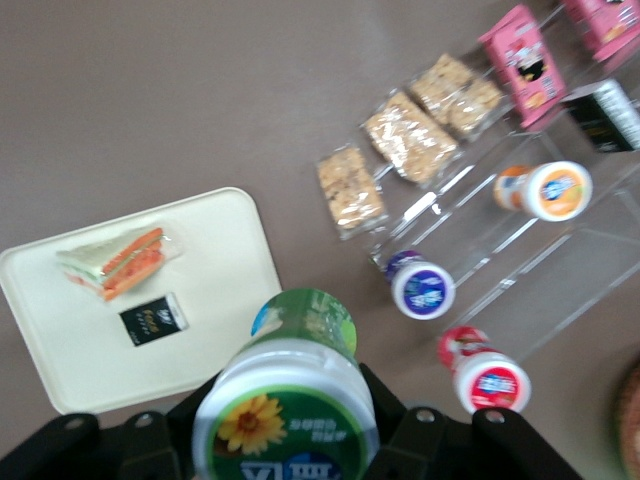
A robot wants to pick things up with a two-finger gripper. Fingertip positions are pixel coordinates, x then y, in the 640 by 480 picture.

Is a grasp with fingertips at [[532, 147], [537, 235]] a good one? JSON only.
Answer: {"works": true}

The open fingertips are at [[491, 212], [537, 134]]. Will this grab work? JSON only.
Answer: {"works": false, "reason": "slips"}

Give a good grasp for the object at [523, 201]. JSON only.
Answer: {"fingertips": [[537, 228], [548, 152]]}

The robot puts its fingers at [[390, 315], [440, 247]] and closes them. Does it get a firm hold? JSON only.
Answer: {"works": true}

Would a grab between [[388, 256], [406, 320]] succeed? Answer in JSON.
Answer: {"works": true}

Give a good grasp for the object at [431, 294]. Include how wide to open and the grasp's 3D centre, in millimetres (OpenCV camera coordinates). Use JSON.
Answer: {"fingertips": [[388, 307], [446, 260]], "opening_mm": 77, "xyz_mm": [95, 45, 397]}

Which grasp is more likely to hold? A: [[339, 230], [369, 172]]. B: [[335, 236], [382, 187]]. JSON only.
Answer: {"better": "B", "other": "too_narrow"}

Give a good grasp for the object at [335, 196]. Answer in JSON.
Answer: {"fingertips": [[319, 201], [380, 177]]}

